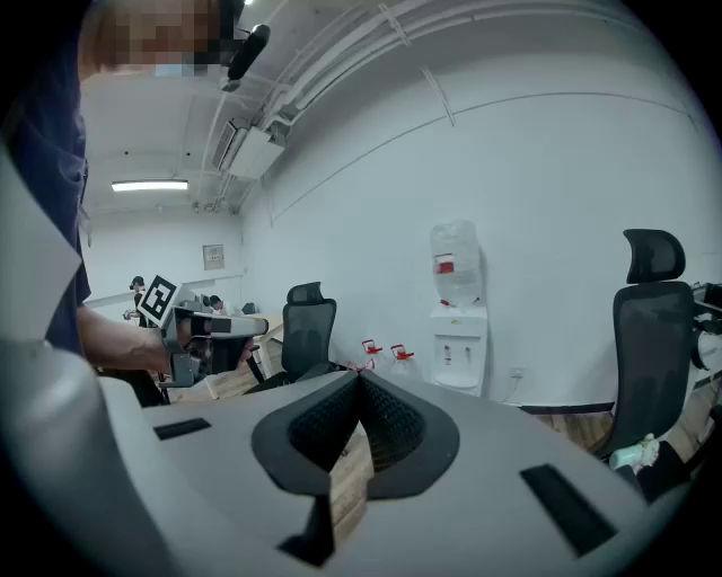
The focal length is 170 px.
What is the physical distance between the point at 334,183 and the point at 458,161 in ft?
3.669

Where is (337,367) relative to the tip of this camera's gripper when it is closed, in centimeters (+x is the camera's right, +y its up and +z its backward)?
(-26.0, -86.4, -172.5)

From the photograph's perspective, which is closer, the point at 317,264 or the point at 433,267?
the point at 433,267

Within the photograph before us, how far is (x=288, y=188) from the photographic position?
2006 mm

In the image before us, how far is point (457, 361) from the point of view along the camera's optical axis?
2.708 feet

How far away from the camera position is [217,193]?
2391 mm

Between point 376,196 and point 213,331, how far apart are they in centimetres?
138.1

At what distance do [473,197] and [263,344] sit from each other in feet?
5.844

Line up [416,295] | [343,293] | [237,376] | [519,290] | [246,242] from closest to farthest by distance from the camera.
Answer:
[519,290] → [416,295] → [343,293] → [237,376] → [246,242]

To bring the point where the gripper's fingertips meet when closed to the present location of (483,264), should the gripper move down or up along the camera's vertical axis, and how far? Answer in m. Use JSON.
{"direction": "up", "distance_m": 0.197}

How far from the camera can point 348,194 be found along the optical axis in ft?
4.698

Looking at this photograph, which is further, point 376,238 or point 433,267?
point 376,238

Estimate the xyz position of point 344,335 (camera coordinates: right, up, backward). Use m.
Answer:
(-0.172, -0.494, -1.727)

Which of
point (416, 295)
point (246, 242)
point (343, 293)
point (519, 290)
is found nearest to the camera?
point (519, 290)

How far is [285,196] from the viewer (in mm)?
2055

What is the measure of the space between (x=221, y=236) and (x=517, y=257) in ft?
15.409

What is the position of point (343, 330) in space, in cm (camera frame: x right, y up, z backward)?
(-18.3, -44.4, -172.2)

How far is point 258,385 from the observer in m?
0.948

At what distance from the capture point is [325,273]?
5.769 feet

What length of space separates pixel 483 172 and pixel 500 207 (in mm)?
246

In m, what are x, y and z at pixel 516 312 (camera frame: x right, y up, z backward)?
(0.934, -0.150, -0.814)

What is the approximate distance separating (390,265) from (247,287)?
3.610 m

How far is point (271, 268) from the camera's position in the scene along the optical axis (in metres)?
2.549

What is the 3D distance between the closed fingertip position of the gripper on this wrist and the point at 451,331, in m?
0.868

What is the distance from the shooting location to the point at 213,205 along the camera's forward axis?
8.685 feet

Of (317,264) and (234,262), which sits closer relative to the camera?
(317,264)

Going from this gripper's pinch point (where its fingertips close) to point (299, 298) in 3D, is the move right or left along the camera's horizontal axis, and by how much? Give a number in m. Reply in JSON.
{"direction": "left", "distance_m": 0.488}
